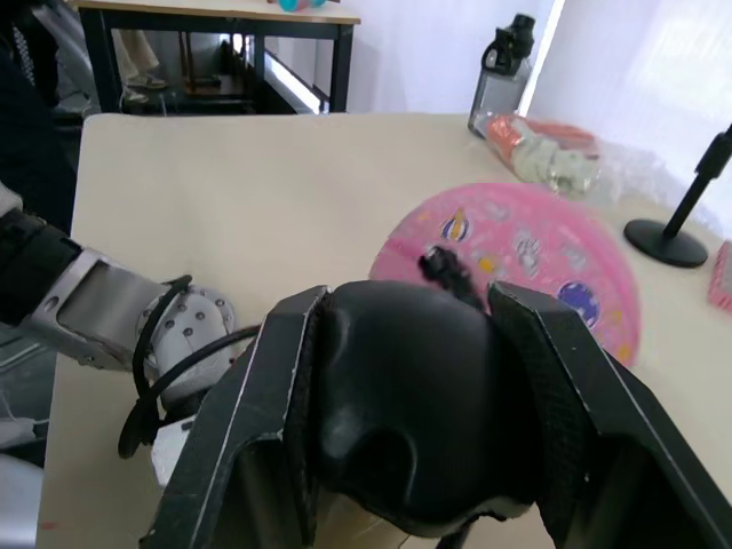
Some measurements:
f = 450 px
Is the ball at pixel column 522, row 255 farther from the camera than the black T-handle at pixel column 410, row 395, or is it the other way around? ball
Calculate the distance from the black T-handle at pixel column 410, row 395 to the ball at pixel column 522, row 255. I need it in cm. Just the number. 20.0
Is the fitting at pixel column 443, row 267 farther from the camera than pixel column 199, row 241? nope
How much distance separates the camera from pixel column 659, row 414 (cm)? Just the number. 6.0
